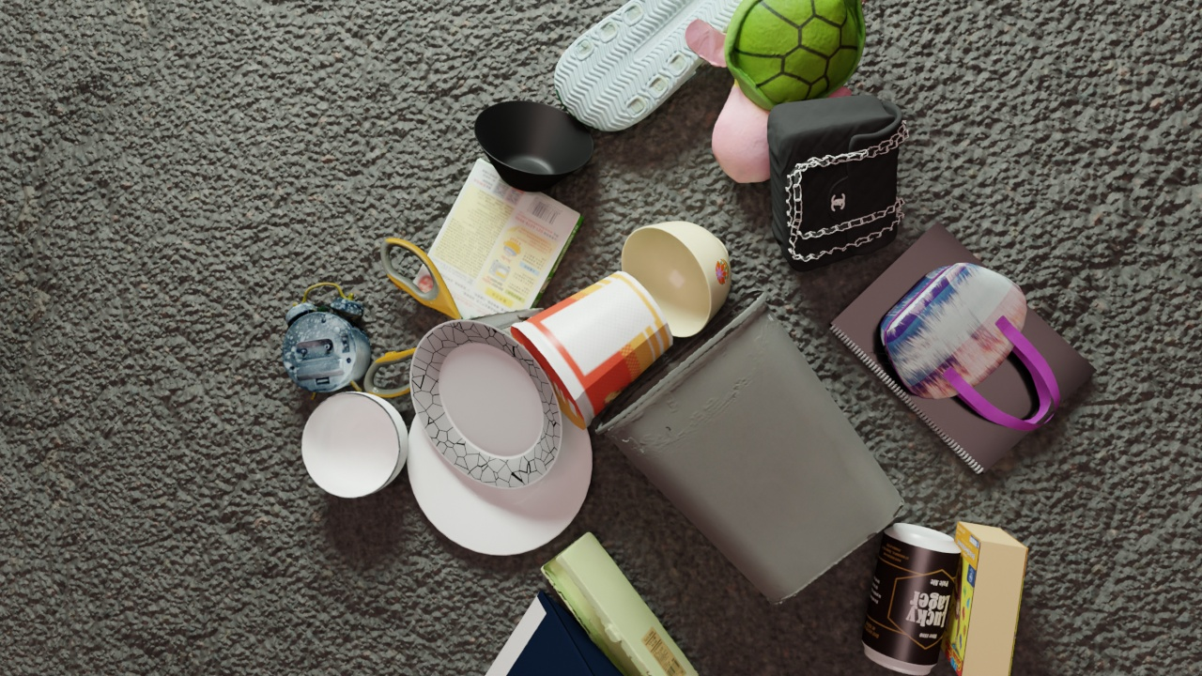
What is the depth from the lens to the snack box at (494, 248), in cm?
93.3
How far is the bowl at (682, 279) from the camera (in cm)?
86.7
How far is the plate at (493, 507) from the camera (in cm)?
93.5
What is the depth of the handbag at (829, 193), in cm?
80.0
